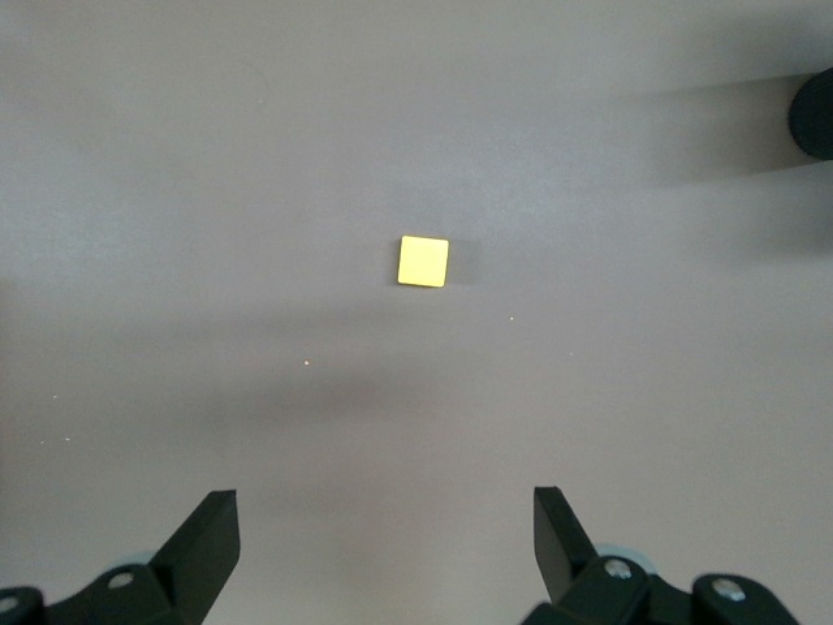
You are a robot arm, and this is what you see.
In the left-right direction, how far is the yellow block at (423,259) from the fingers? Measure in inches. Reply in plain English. Relative to the jaws, the side-to-side position of the yellow block at (423,259) is 0.7 inches right.
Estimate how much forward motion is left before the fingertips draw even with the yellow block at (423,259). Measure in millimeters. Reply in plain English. The axial distance from the jaws to the yellow block at (423,259) is 381 millimeters.
